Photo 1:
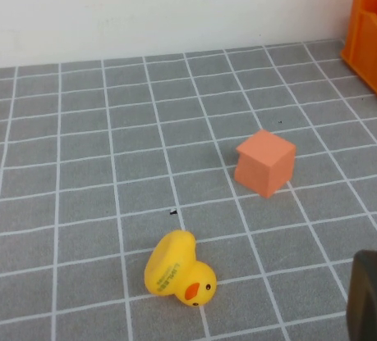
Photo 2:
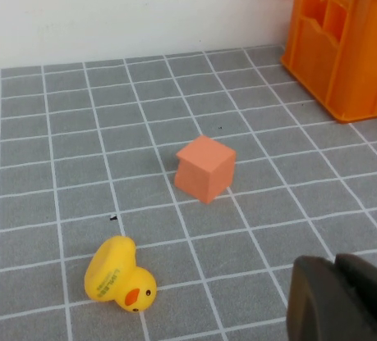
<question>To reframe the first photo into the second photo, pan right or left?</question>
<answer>right</answer>
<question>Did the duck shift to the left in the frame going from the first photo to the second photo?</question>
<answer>yes</answer>
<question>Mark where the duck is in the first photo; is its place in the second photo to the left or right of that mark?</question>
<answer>left</answer>
